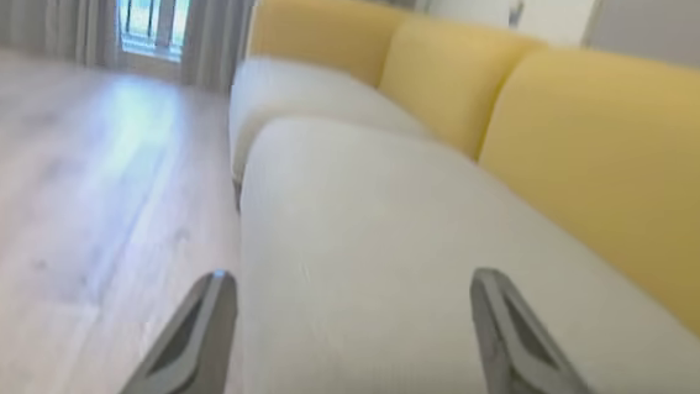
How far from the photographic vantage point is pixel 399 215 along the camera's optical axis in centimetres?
89.9

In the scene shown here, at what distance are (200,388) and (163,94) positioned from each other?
316.8 centimetres

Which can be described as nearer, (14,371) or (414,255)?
(414,255)

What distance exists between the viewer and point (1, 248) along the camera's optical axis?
127.6 cm

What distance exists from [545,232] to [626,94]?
330 mm

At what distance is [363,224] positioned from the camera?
845 millimetres

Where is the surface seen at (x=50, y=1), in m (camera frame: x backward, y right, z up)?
(-3.219, -1.573, 1.022)

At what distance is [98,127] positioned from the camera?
227.6 centimetres

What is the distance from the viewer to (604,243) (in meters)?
1.083

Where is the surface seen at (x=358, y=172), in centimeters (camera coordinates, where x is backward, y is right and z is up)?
(-108.7, 1.6, 4.3)

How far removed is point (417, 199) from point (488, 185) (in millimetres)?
298

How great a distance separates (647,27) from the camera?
5.199 ft

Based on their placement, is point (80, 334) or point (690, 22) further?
point (690, 22)

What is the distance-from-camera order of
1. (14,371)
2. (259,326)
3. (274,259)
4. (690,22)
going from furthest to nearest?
(690,22) → (14,371) → (274,259) → (259,326)

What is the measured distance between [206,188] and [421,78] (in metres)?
0.861

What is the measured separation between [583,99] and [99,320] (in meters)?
1.051

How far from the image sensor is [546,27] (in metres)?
2.062

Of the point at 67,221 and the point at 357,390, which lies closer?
the point at 357,390

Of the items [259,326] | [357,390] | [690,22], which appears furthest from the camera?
[690,22]

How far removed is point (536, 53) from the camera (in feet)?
5.158

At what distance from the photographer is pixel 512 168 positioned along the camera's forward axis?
148.1 cm

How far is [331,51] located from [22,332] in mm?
1951

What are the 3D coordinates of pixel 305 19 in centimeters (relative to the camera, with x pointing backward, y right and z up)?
(-266.3, -19.1, 76.3)
